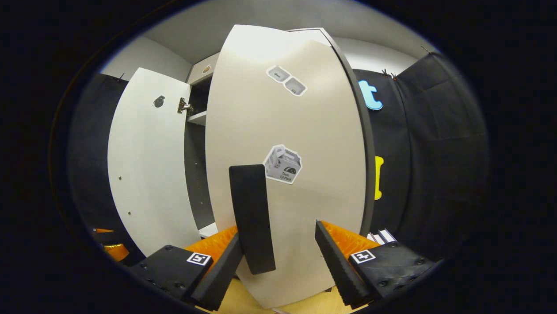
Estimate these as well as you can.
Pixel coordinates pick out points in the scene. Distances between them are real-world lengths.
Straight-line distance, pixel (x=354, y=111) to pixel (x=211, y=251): 297 millimeters.
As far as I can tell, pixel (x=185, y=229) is 325 millimeters from the camera.
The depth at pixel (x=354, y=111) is 219 millimeters.
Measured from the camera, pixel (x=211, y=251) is 76 millimeters away.
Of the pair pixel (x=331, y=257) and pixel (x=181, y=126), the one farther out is pixel (x=181, y=126).
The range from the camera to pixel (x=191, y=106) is 396 millimeters.
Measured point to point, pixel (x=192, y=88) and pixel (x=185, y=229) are 557 millimeters apart.
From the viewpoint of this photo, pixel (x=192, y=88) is 397 millimeters away.
